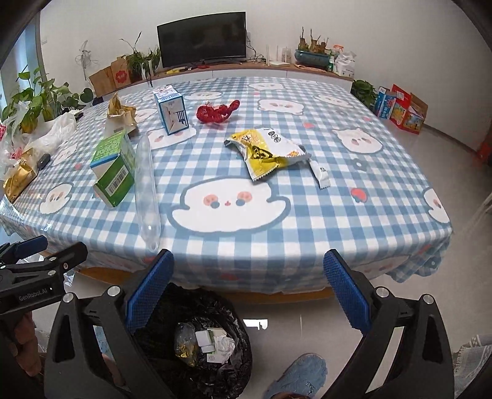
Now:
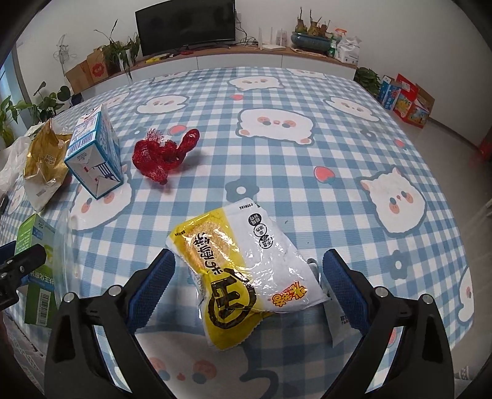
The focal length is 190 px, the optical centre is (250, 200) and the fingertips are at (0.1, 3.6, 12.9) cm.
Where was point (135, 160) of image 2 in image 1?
[198, 115]
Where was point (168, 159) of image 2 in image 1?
[221, 114]
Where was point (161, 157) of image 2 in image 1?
[217, 113]
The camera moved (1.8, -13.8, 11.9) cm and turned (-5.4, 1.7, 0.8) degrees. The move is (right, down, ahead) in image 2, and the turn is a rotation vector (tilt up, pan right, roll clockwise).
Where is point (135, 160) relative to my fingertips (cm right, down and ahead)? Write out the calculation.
Match in image 1: (198, 115)
Lens distortion: too large to triangulate
Depth by eye ≈ 17.2 cm
Right of the camera ≈ -12.3 cm
Down from the camera ≈ -4.2 cm
Offset = (right, down, depth) − fingertips = (-12.3, -4.2, 17.2) − (0.1, 3.6, 12.9) = (-12.4, -7.8, 4.3) cm
Would closing now pinch that exact spot? no
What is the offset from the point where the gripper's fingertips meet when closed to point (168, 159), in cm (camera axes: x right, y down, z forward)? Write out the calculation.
Match in image 1: (221, 114)
Lens distortion: too large to triangulate
Depth by eye ≈ 16.7 cm
Right of the camera ≈ -7.8 cm
Down from the camera ≈ -3.9 cm
Offset = (right, down, depth) − fingertips = (-7.8, -3.9, 16.7) − (0.1, 3.6, 12.9) = (-7.9, -7.5, 3.8) cm
Would closing now pinch that exact spot? no
